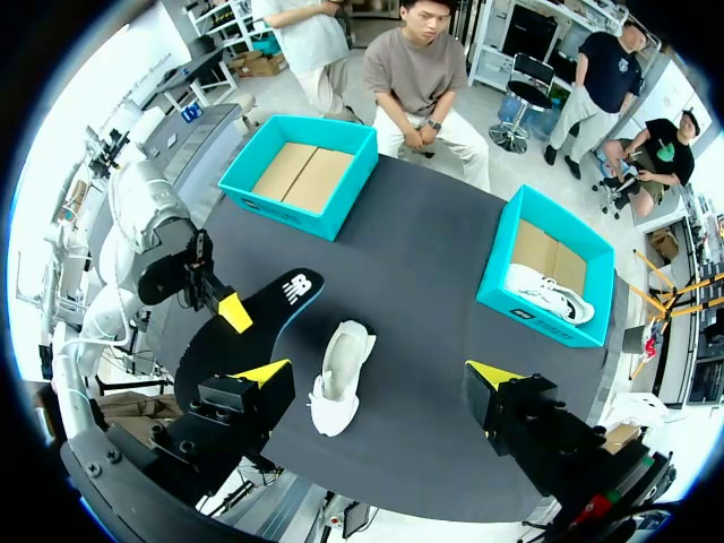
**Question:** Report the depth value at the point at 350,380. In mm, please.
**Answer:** 438

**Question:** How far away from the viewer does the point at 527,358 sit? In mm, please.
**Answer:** 525

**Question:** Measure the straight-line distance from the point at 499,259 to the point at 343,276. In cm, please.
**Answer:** 38.1

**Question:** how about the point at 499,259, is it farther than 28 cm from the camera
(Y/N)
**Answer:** Y

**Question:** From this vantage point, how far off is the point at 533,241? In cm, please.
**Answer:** 58.9

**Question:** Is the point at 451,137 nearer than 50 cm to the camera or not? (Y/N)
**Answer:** N

